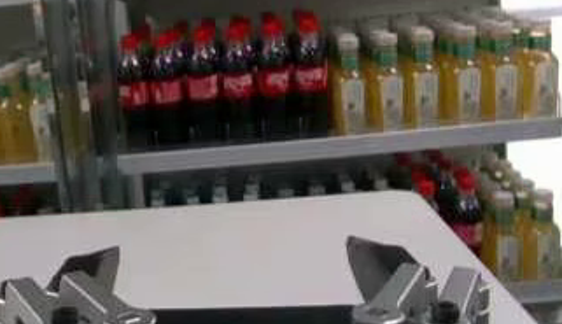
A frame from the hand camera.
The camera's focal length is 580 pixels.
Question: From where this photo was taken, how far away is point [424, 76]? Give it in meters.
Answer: around 1.136 m

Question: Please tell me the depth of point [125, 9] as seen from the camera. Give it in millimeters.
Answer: around 1314 mm

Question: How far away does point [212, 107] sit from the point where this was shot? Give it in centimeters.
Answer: around 114.0 cm

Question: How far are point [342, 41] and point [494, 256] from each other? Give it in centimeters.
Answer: around 51.1 cm

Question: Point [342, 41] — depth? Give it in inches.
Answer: around 44.3 in

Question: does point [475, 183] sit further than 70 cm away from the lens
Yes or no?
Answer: yes

